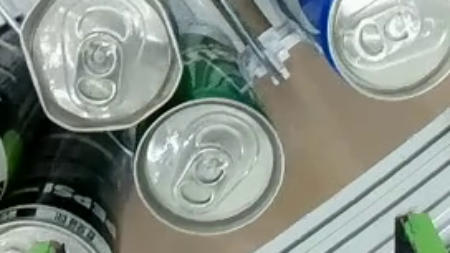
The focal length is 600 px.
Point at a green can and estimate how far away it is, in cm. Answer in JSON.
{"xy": [209, 157], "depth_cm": 19.8}
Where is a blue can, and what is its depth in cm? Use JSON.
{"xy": [382, 9], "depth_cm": 19.3}
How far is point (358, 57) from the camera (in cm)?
19.6
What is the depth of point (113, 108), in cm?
18.8
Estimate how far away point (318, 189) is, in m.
0.365
